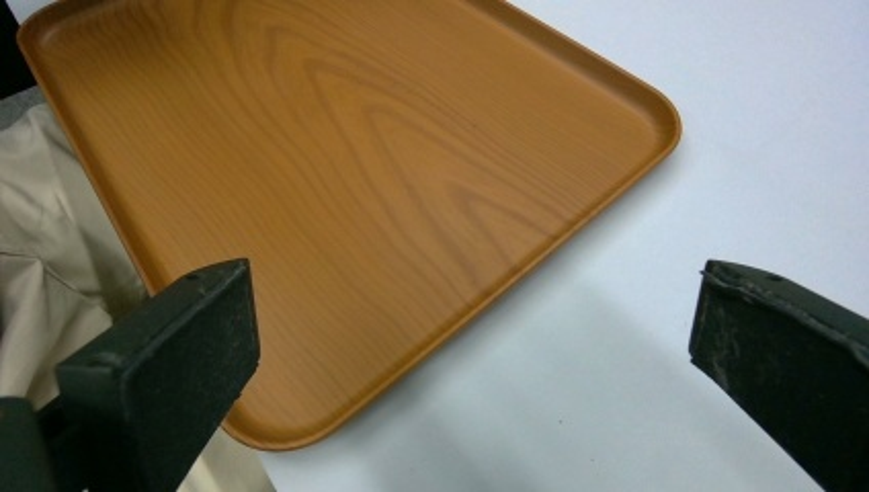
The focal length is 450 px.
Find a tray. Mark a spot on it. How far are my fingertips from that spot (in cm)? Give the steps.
Where the fingertips would meet: at (468, 280), depth ≈ 11.2 cm
Tray: at (378, 144), depth ≈ 24.7 cm
Ahead = object depth - fingertip depth = 24.7 - 11.2 = 13.5 cm
Right of the fingertips ≈ -3.9 cm
Down from the fingertips ≈ -6.5 cm
Distance = √(ahead² + right² + down²) = √(13.5² + (-3.9)² + (-6.5)²) = 15.5 cm
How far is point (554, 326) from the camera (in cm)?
19.1
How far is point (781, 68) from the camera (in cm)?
26.3
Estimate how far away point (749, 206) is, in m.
0.215
